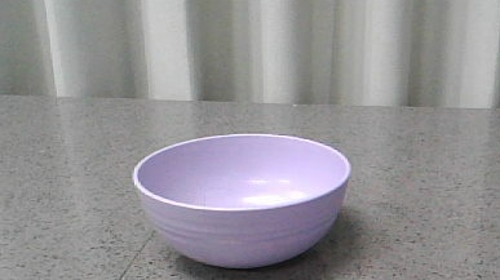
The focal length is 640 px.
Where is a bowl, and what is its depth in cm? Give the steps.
Location: (269, 217)
Endpoints: (141, 201), (343, 201)
Size in the image = 343 - 141 = 202 px
Actual size ≈ 11.5 cm
Depth = focal length × actual size / size in the image = 640 × 11.5 / 202 = 36.4 cm
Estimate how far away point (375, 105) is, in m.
0.78
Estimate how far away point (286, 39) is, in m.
0.75
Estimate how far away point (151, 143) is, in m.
0.62
